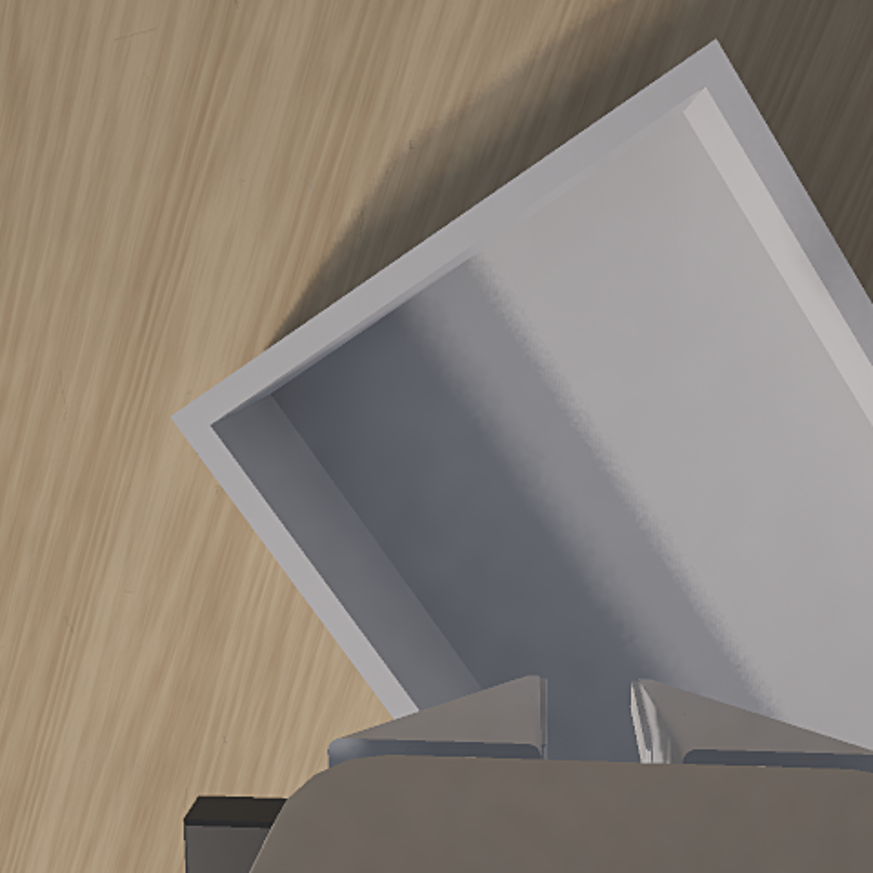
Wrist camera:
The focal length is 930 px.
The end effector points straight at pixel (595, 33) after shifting 0.5 cm right and 13.4 cm up.
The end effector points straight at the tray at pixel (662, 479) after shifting 2.6 cm right and 1.5 cm up.
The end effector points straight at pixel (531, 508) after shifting 1.1 cm left and 0.6 cm up.
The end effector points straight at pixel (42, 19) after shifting 14.2 cm left and 13.9 cm up.
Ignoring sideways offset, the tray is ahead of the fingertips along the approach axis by 10.3 cm.
